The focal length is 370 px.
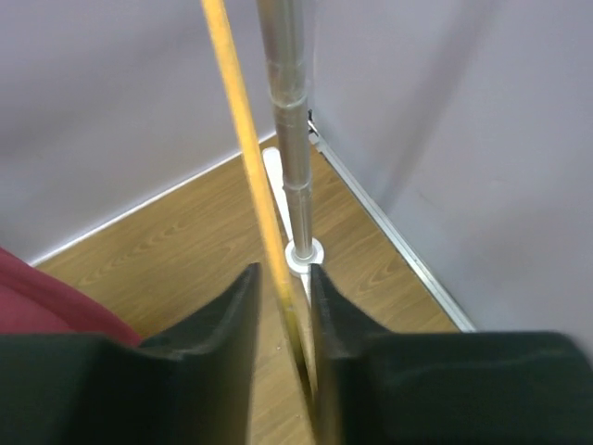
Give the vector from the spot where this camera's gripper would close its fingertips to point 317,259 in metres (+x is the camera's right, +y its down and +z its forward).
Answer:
(0.032, 0.029, 0.365)

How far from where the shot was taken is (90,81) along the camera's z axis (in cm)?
37.8

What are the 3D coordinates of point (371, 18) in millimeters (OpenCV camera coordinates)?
(79, -225, 393)

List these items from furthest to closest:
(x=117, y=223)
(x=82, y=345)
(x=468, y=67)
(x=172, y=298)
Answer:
1. (x=117, y=223)
2. (x=172, y=298)
3. (x=468, y=67)
4. (x=82, y=345)

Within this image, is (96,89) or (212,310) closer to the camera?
(212,310)

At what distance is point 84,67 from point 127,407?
1.370 feet

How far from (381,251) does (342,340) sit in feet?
1.607

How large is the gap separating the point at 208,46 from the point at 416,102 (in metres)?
0.250

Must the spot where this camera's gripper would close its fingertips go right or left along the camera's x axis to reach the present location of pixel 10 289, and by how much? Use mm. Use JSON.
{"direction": "left", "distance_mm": 249}

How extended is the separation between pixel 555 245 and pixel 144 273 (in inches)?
20.32

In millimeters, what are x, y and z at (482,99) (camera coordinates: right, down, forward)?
(165, -112, 324)

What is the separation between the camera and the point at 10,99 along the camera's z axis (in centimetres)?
35.0

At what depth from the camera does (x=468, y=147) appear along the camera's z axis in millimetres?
372

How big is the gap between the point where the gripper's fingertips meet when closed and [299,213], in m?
0.208

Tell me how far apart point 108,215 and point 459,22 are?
1.742 ft

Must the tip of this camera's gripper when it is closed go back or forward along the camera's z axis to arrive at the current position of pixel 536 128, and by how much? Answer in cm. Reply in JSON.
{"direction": "forward", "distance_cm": 14.4}

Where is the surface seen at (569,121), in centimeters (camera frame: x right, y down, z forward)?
(20.1, -7.6, 26.7)

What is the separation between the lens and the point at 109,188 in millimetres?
525

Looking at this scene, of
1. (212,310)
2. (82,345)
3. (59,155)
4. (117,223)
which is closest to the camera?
(82,345)

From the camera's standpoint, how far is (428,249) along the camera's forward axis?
1.812 feet

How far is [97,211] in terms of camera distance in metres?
0.551

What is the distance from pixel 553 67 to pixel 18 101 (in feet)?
1.538

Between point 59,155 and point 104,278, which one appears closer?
point 59,155

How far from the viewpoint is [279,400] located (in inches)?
18.67

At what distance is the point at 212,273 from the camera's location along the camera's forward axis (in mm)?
538

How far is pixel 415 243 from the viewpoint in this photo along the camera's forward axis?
1.877ft

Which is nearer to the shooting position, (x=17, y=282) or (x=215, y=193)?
(x=17, y=282)
